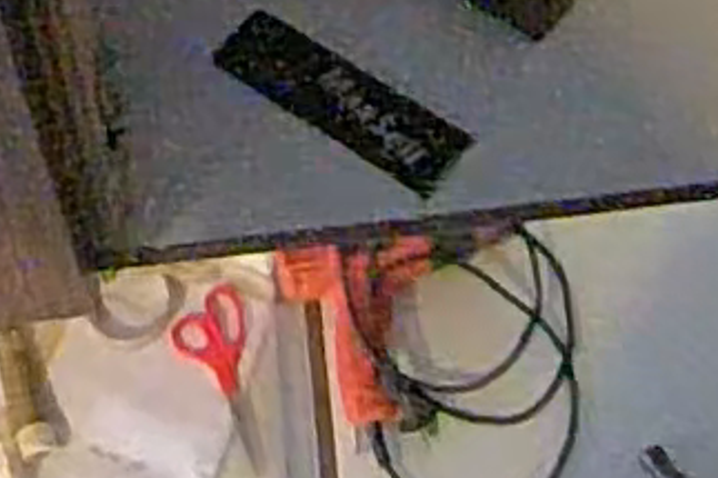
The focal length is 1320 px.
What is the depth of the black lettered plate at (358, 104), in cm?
66.3
